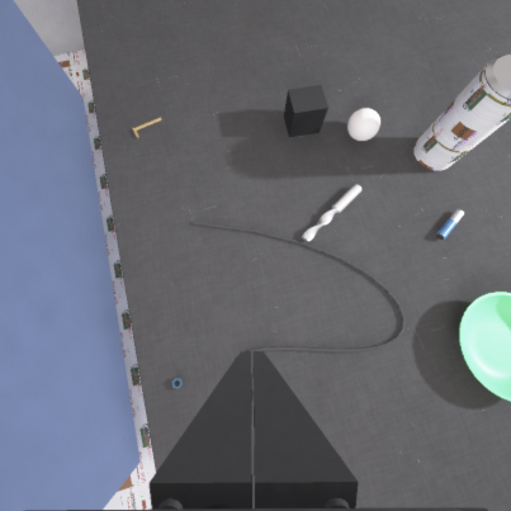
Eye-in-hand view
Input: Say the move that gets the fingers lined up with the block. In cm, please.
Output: right by 7; up by 15
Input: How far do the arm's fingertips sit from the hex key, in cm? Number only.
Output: 37
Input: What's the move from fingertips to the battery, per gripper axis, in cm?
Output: right by 24; up by 1; forward by 24
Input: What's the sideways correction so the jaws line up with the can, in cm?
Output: right by 22
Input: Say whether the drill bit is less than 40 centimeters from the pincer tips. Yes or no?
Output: yes
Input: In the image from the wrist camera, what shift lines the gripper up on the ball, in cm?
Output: right by 14; up by 13
